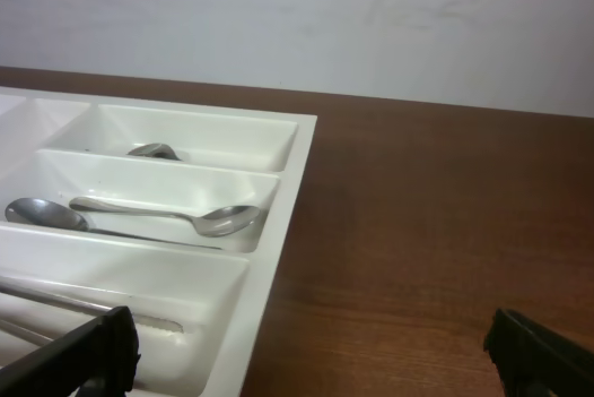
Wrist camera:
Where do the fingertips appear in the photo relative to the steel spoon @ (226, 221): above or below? In the photo, the fingertips are below the steel spoon @ (226, 221).
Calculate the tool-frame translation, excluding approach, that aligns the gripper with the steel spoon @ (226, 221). Shift 8.0 centimeters to the left and 9.3 centimeters down.
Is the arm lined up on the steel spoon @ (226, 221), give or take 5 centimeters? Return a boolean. false
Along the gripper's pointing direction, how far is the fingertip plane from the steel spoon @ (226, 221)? 22.4 centimeters along the approach axis.
